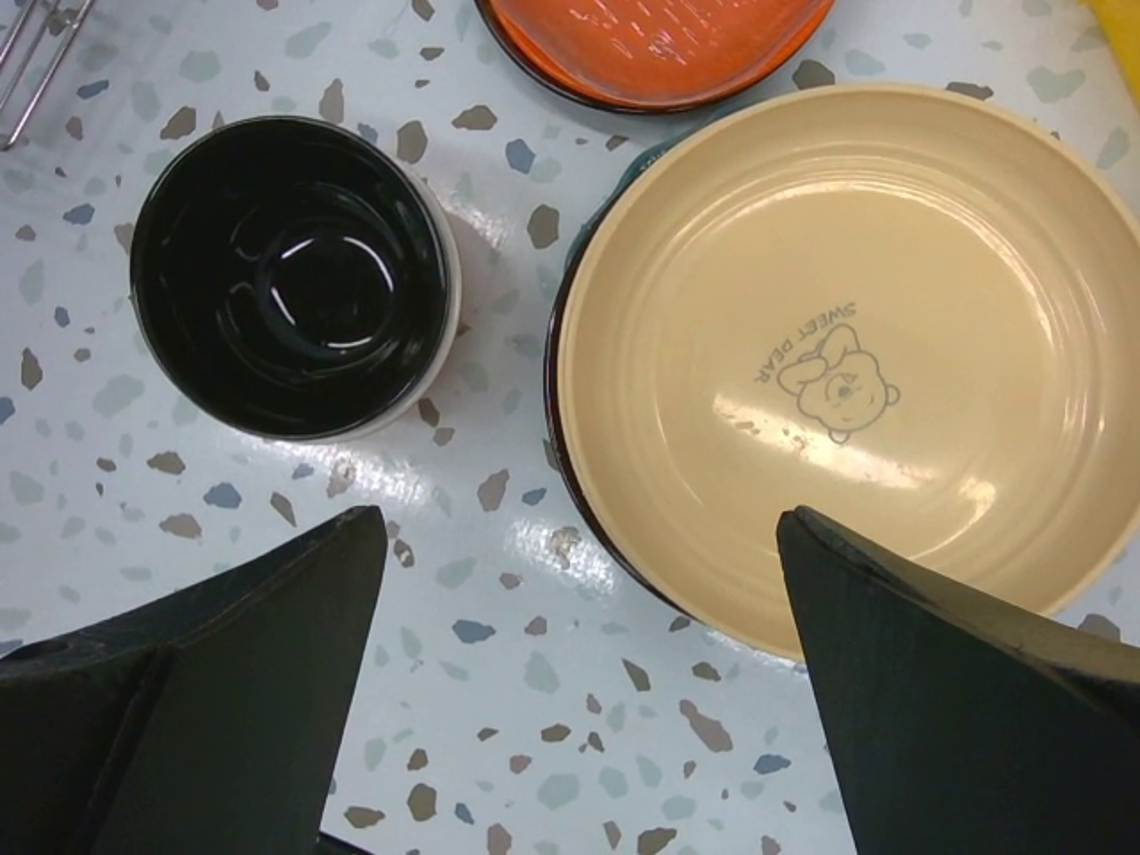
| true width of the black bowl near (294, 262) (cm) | 11.4 |
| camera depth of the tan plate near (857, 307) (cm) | 25.6 |
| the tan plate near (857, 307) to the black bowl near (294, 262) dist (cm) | 22.2 |
